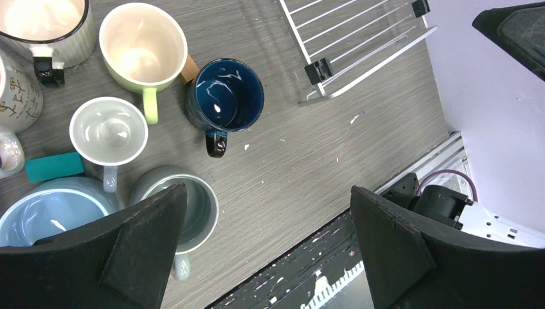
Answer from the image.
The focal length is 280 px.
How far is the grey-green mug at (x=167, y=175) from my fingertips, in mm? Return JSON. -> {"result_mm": 197}
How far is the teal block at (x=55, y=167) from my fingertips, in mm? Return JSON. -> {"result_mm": 283}
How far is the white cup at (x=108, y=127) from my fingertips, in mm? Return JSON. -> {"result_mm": 257}
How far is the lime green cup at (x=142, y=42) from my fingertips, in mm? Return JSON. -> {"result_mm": 297}
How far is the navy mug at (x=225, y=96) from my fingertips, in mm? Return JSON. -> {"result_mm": 292}
